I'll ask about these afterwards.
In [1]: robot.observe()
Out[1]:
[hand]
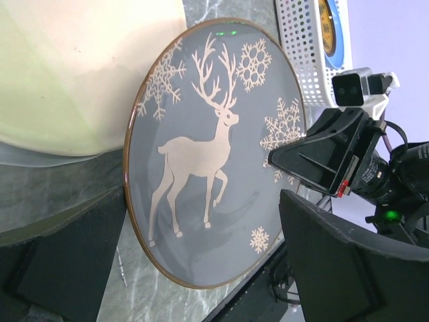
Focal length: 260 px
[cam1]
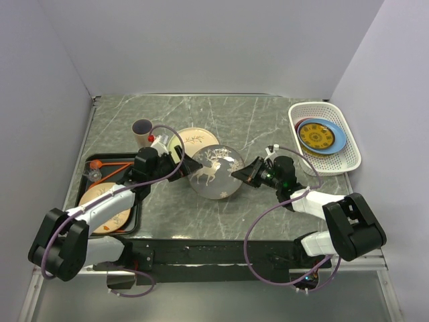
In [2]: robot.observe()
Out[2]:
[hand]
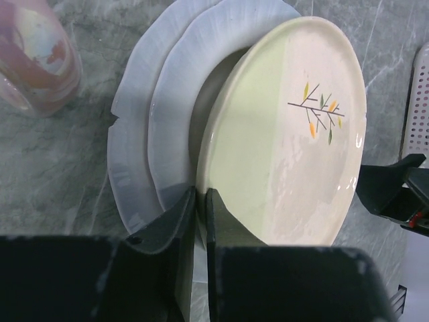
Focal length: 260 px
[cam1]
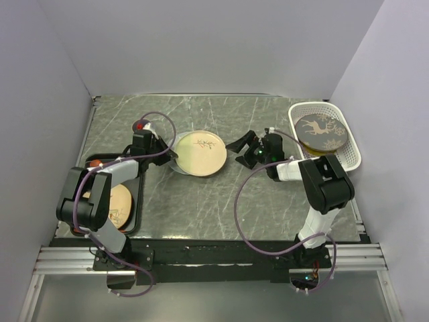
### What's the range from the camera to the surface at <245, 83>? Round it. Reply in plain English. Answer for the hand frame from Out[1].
The distance between the camera and the surface at <245, 83> comes out to 22 cm.

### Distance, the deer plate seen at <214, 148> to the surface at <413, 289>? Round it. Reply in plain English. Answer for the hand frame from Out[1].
Measured point to point, the deer plate seen at <214, 148> and the surface at <413, 289> are 17 cm apart.

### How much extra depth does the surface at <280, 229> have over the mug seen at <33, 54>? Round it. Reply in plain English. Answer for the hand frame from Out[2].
Measured from the camera, the surface at <280, 229> sits behind the mug seen at <33, 54> by 14 cm.

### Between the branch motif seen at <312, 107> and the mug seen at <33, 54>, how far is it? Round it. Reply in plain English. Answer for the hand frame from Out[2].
The estimated distance from the branch motif seen at <312, 107> to the mug seen at <33, 54> is 19 cm.

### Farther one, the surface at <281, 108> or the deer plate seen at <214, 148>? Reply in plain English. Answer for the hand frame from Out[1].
Of the two, the surface at <281, 108> and the deer plate seen at <214, 148>, the farther is the surface at <281, 108>.

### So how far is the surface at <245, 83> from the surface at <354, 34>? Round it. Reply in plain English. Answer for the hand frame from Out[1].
The actual distance between the surface at <245, 83> and the surface at <354, 34> is close to 58 cm.

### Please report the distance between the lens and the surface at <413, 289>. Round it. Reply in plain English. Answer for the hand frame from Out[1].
In camera coordinates, the surface at <413, 289> has a depth of 5 cm.

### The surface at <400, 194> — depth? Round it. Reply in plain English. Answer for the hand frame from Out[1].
The distance between the lens and the surface at <400, 194> is 33 cm.

